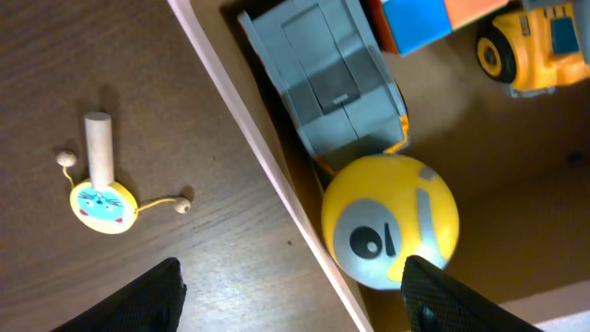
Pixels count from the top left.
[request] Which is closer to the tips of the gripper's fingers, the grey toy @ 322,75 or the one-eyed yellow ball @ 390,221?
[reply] one-eyed yellow ball
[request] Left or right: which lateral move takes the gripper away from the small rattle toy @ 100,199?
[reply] right
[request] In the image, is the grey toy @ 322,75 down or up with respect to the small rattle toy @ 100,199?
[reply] up
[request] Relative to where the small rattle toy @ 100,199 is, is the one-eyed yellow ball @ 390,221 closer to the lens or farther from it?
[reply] closer
